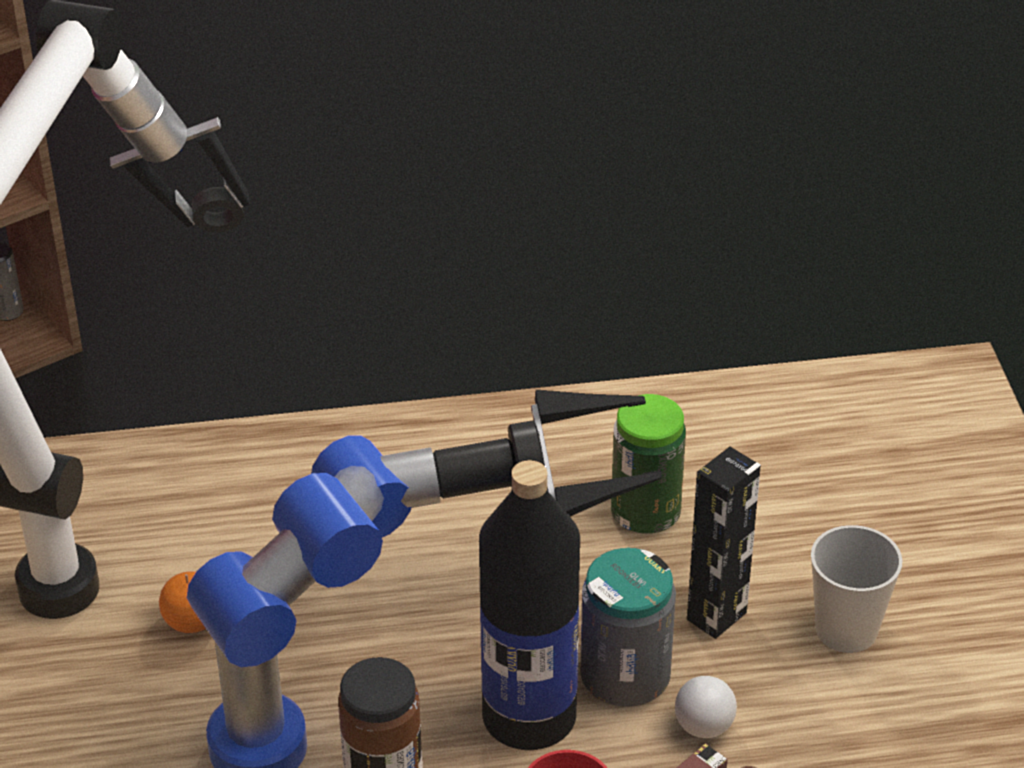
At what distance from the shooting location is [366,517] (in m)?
1.96

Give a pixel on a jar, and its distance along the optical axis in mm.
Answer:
[627,627], 2058 mm

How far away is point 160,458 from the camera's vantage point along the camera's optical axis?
239.1 cm

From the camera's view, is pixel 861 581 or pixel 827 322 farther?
pixel 827 322

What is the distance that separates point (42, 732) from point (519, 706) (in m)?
0.45

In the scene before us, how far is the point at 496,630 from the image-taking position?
200.7cm

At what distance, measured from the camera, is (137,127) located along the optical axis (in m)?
2.33

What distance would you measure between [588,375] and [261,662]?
1.89 meters

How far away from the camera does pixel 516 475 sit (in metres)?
1.92

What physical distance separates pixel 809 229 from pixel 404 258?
72.7 cm

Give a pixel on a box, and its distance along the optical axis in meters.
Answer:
(722, 541), 2.111 meters

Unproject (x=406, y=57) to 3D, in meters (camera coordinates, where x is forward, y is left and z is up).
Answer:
(4.517, 0.208, 0.644)

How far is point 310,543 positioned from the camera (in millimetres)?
1937

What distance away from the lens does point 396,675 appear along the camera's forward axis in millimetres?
1969

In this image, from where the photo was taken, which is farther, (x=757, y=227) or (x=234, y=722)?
(x=757, y=227)

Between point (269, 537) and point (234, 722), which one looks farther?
point (269, 537)

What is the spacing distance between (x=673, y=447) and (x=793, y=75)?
236.2 centimetres

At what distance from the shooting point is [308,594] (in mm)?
2246

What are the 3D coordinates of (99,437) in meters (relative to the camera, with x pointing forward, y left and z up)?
(2.416, 0.435, -0.056)
